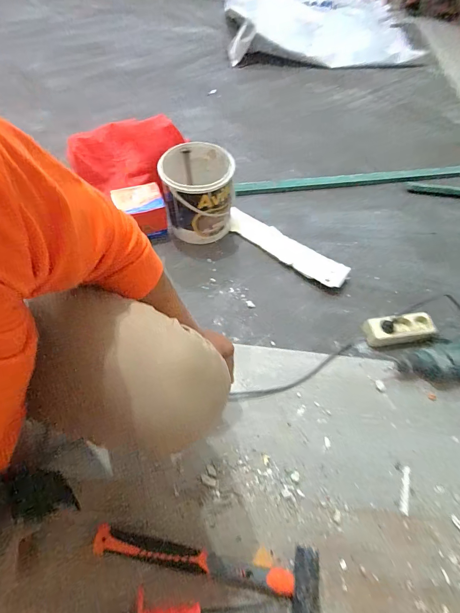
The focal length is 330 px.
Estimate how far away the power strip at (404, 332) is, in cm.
78.8
